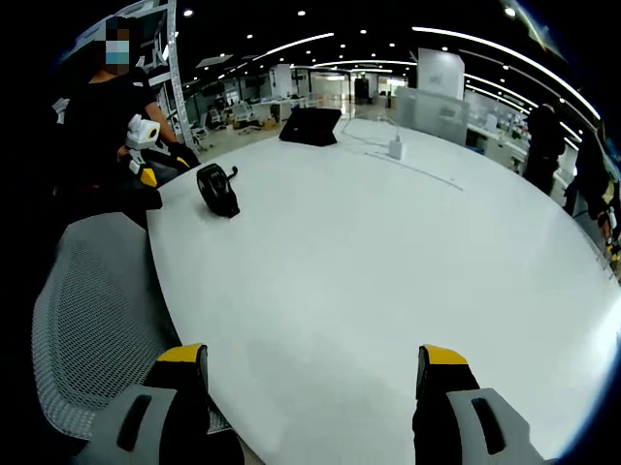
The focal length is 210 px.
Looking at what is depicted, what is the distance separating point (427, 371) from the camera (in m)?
0.078

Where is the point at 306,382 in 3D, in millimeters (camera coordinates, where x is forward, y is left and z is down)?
(149, 6, 118)

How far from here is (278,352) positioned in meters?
0.171

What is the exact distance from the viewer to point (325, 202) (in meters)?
0.334

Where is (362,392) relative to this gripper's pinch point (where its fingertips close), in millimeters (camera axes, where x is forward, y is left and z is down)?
(12, -37, 62)

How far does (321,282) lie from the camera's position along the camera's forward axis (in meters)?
0.224

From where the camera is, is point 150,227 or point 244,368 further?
point 150,227

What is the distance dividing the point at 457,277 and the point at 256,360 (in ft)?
0.793

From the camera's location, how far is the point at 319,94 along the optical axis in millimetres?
4156

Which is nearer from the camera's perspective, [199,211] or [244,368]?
[244,368]

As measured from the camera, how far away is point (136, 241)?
0.304m

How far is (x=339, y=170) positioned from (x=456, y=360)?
1.384 ft

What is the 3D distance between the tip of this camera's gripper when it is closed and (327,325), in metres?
0.064

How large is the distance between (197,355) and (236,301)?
128 millimetres

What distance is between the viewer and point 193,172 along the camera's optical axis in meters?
0.572

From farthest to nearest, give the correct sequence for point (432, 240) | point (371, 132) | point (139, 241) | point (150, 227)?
point (371, 132) → point (150, 227) → point (139, 241) → point (432, 240)

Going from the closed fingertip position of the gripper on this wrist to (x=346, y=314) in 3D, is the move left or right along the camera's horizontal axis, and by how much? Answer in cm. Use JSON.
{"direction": "right", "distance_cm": 2.9}

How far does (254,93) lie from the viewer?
3.946m

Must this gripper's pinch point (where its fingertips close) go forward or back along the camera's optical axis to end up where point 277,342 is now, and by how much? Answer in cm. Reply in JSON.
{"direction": "forward", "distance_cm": 5.3}

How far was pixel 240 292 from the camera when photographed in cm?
22.4

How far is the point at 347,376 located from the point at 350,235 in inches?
6.95

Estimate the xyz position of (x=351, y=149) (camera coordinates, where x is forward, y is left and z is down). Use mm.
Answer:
(536, -110, -274)

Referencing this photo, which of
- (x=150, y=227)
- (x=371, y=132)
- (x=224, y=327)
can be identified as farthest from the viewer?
(x=371, y=132)

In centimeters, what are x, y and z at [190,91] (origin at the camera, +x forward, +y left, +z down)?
(314.1, 286.3, -360.7)

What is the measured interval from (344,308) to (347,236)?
10.5cm

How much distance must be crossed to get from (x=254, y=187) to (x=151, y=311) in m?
0.307
